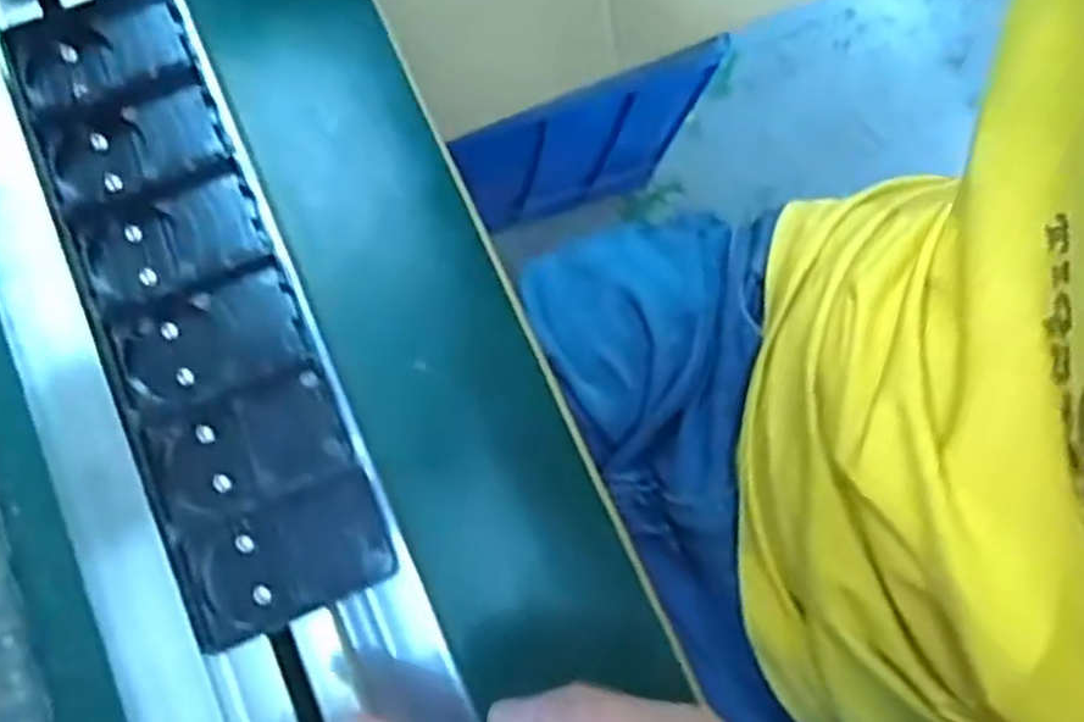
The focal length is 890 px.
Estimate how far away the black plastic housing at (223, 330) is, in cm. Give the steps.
Edges: (123, 381), (300, 312)
Actual size ≈ 7.3 cm
Size in pixels = sqrt((300 - 123)^2 + (381 - 312)^2) = 190 px
Distance from the camera = focal length * actual size / size in pixels = 890 * 7.3 / 190 = 34.2 cm
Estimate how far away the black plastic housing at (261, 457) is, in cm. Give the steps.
Edges: (153, 489), (341, 417)
Actual size ≈ 7.5 cm
Size in pixels = sqrt((341 - 153)^2 + (489 - 417)^2) = 201 px
Distance from the camera = focal length * actual size / size in pixels = 890 * 7.5 / 201 = 33.2 cm
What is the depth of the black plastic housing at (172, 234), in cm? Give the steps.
Edges: (82, 272), (258, 213)
Actual size ≈ 7.3 cm
Size in pixels = sqrt((258 - 82)^2 + (272 - 213)^2) = 186 px
Distance from the camera = focal length * actual size / size in pixels = 890 * 7.3 / 186 = 34.9 cm
